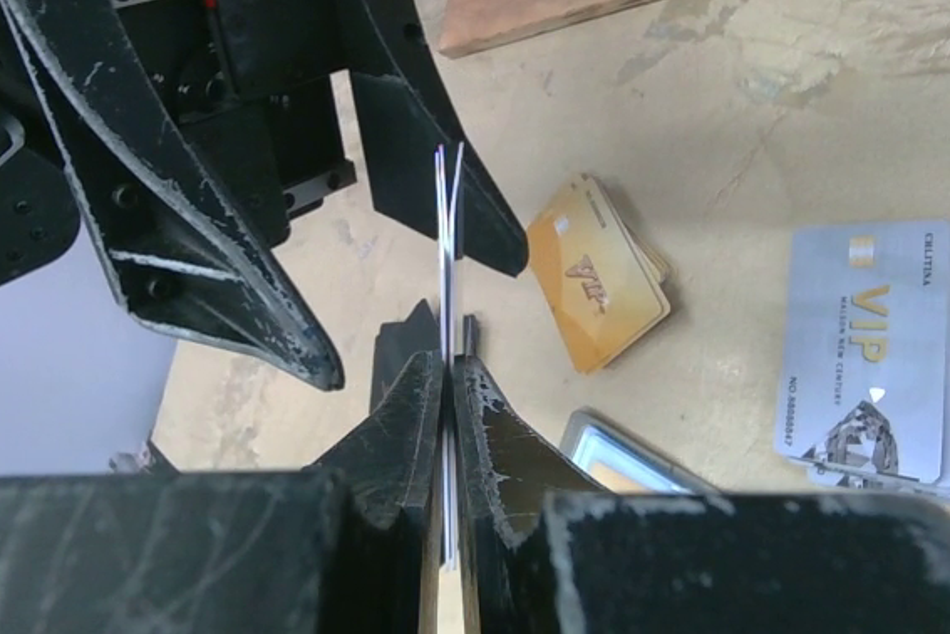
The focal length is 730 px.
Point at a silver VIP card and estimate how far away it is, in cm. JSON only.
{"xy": [873, 348], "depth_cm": 24.8}
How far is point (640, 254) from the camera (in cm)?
33.7
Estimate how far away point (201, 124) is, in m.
0.21
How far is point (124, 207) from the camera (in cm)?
20.0
